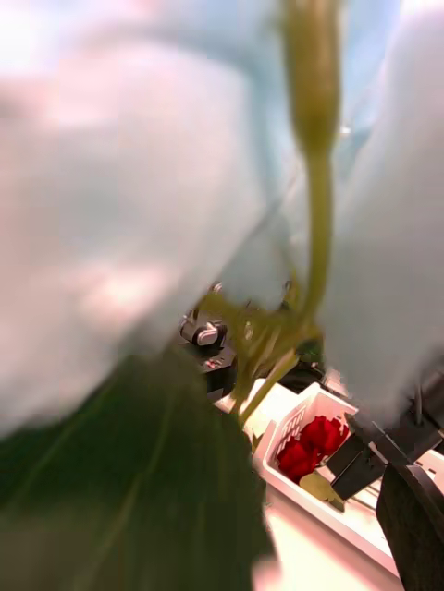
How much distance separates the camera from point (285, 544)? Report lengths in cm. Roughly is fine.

About 54 cm.

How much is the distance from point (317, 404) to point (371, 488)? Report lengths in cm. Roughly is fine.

Best guess: 19 cm.

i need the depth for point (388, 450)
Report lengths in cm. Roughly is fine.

Approximately 38 cm.

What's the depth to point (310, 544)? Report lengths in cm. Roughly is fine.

About 56 cm.

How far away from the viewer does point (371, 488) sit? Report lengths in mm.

Close to 712 mm.

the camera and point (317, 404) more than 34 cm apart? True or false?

True.

